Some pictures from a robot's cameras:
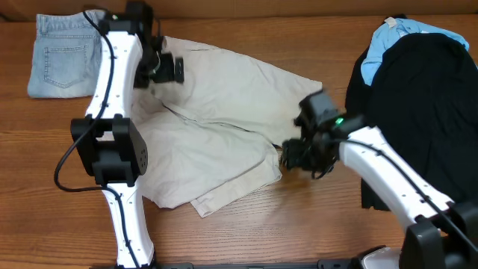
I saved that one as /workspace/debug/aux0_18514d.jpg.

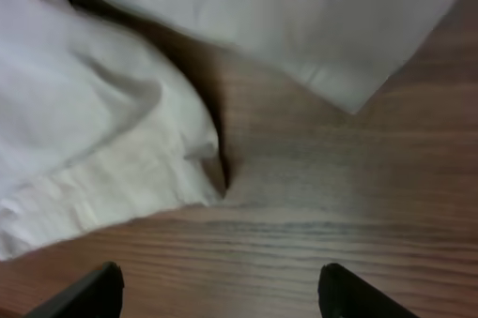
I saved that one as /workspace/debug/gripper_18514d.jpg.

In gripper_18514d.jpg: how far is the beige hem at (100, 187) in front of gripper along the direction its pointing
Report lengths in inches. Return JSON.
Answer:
{"estimate_in": 4.5}
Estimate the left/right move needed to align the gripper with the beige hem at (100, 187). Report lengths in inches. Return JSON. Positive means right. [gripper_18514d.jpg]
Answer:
{"right_in": -3.3}
